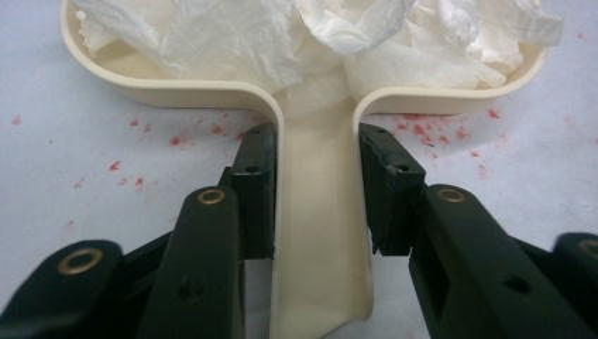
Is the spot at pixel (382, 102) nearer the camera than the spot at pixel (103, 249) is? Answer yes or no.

No

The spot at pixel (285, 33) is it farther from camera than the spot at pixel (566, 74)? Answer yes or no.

No

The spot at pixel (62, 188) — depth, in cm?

10.5

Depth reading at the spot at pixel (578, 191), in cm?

11.9

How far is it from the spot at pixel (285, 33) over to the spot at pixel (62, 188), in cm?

9.2

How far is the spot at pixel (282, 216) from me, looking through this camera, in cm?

10.0

